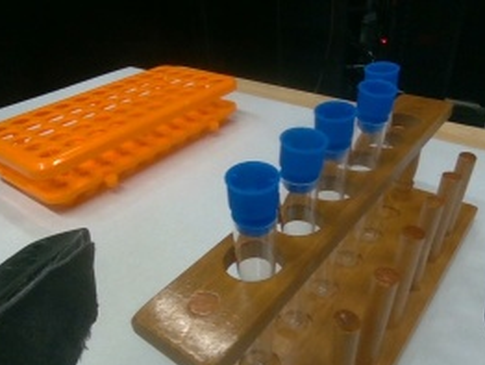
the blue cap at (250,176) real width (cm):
1.6
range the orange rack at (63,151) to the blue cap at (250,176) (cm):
24.5
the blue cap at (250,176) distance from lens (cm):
13.1
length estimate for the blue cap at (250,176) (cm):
2.3
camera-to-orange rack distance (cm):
32.1
